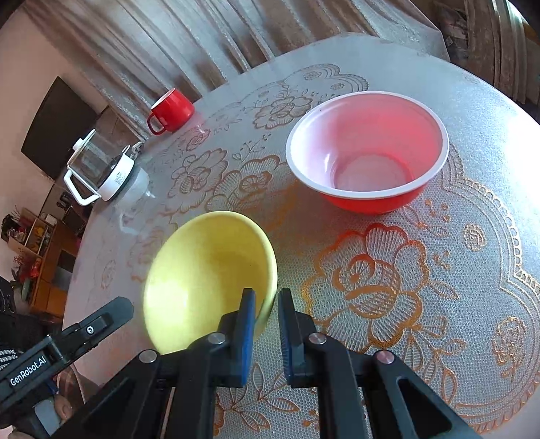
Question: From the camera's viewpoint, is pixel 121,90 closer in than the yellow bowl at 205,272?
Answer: No

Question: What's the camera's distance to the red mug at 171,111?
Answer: Close to 44.1 cm.

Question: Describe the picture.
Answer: A black gripper reaches toward a yellow bowl on a patterned table, with a pink and red bowl, a red mug and a clear container with a white handle nearby.

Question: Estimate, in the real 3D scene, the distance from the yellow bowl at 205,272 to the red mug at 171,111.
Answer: Just about 44.3 cm.

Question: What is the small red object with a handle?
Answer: A mug

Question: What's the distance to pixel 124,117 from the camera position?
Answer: About 134.5 cm.

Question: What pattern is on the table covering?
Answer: It has a swirling floral pattern.

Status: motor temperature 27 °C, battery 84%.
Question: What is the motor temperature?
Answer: The motor temperature is 27 °C.

